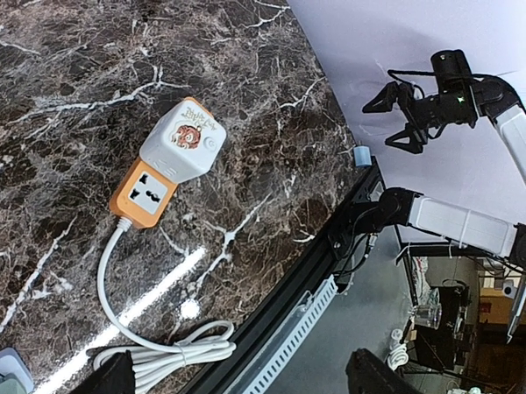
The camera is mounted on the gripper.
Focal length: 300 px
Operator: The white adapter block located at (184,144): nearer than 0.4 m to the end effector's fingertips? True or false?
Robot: true
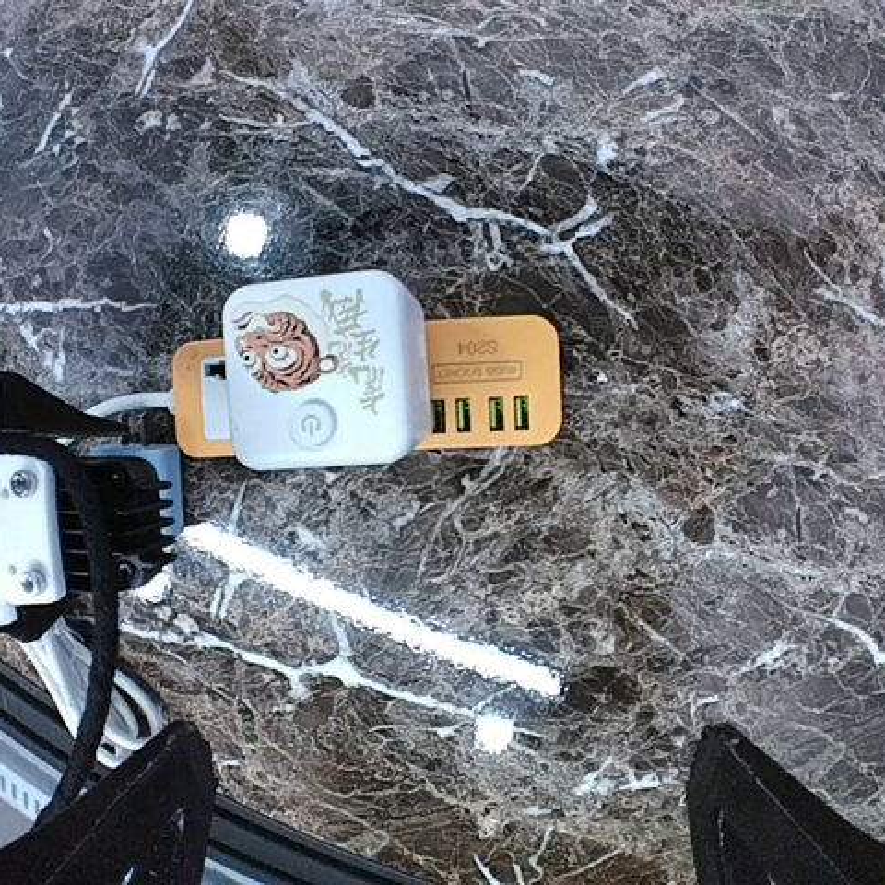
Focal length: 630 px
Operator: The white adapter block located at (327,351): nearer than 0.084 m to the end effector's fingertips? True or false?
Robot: false
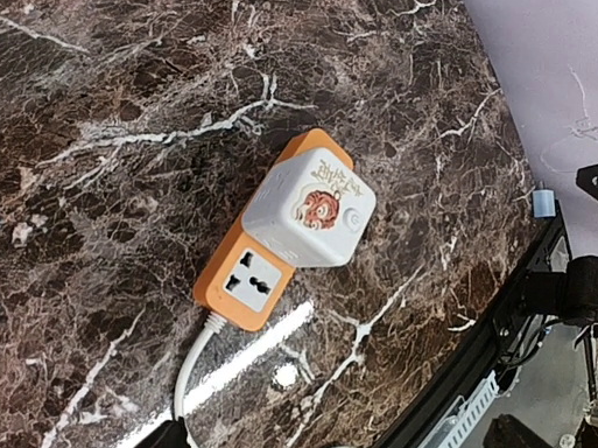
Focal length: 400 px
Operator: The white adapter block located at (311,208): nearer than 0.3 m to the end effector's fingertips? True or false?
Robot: true
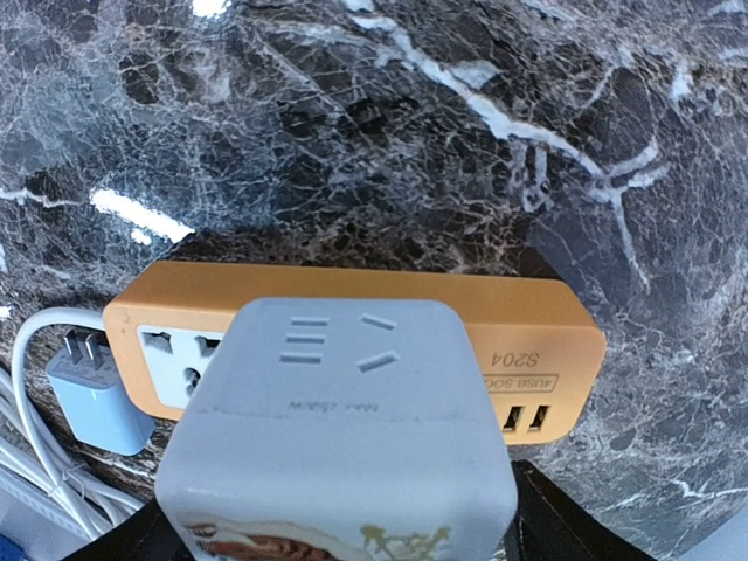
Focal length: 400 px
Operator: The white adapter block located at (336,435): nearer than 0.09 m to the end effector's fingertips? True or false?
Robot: true
